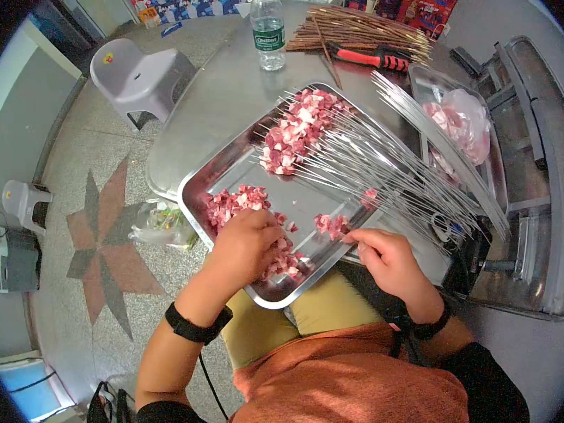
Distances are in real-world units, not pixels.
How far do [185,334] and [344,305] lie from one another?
299mm

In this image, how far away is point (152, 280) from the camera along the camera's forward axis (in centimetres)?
89.4

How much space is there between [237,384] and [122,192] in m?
1.113

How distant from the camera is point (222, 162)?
0.388 m

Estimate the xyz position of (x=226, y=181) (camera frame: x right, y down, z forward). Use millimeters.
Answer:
(-98, -53, 373)

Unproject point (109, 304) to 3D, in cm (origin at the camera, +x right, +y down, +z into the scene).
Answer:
(-102.0, 53.4, 87.9)

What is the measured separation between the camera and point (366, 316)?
367 millimetres

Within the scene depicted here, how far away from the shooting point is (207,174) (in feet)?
1.259

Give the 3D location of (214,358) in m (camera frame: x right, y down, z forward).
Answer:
(-0.315, 0.662, 0.780)

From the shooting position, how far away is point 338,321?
376mm

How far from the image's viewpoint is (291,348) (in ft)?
1.176

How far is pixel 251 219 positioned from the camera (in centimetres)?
26.9

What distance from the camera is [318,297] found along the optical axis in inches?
15.95

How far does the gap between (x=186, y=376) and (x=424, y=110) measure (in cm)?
58.7

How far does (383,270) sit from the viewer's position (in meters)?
0.227
